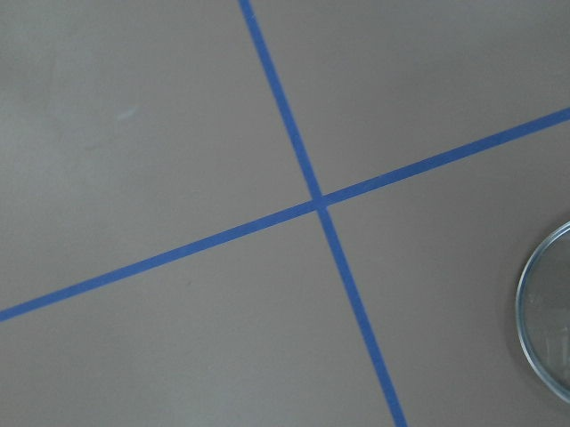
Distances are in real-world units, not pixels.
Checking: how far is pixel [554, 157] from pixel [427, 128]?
110 mm
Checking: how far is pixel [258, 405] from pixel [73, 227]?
245 mm
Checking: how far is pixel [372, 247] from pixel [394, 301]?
51 mm
